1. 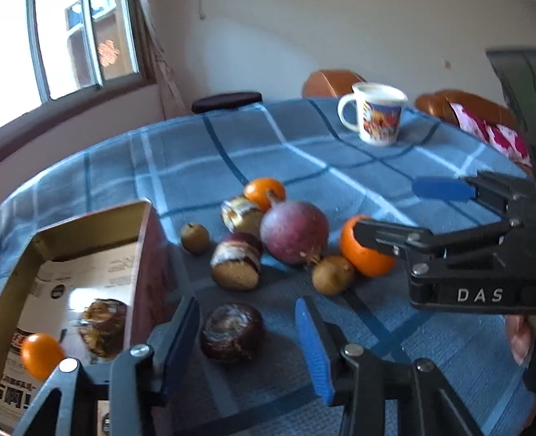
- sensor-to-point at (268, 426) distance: 9.5 centimetres
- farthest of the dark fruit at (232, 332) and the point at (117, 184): The point at (117, 184)
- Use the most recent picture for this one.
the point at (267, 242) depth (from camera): 17.3 centimetres
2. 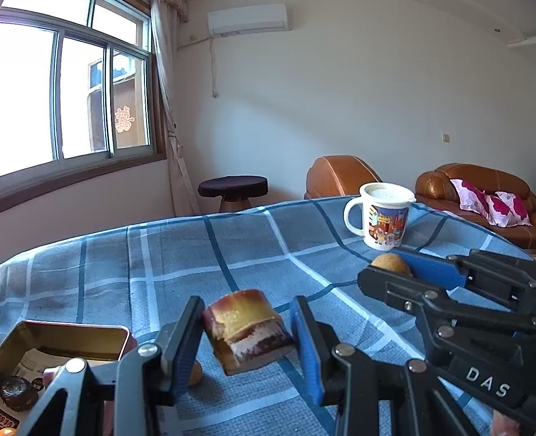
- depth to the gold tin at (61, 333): 15.4 centimetres
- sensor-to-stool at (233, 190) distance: 199.6 centimetres
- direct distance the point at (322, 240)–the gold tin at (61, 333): 38.8 centimetres
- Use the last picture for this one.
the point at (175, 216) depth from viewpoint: 233.4 centimetres
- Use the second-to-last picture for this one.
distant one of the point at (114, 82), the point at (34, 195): The point at (114, 82)
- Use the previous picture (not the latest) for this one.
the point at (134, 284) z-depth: 11.7 centimetres
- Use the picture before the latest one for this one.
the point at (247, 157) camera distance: 35.1 centimetres
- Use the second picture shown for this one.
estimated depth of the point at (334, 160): 143.3 centimetres
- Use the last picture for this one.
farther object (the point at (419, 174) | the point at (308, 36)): The point at (419, 174)
